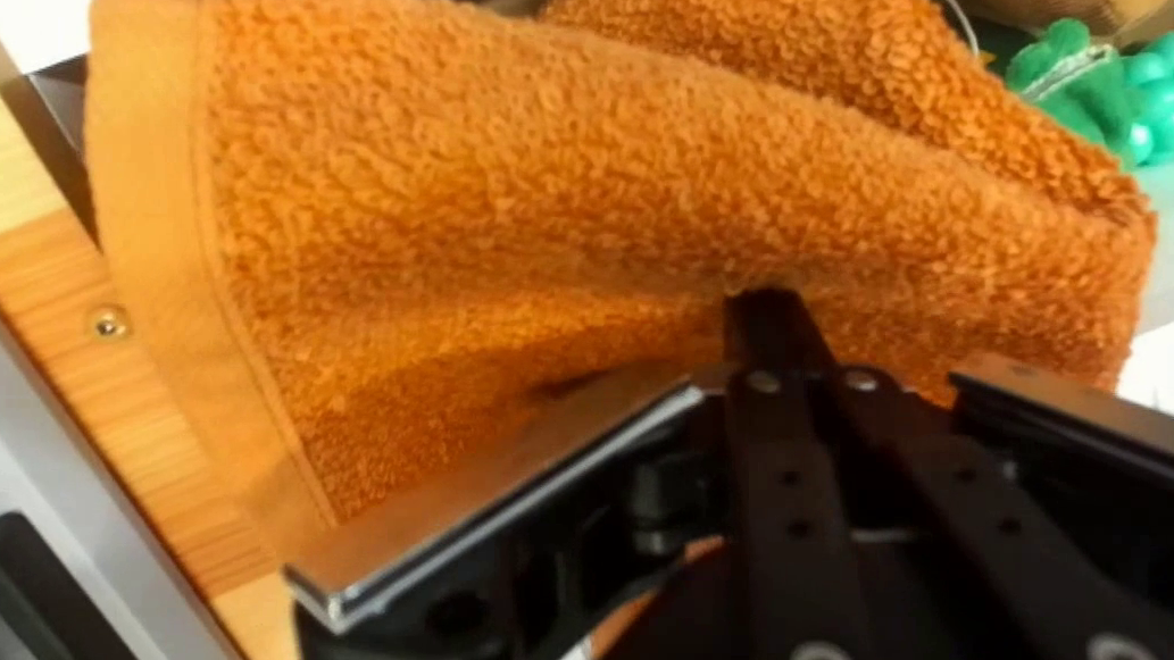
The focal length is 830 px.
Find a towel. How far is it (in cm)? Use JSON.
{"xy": [444, 201], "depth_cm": 11.9}
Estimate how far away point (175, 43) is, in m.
0.114
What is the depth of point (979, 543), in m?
0.083
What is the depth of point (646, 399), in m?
0.116
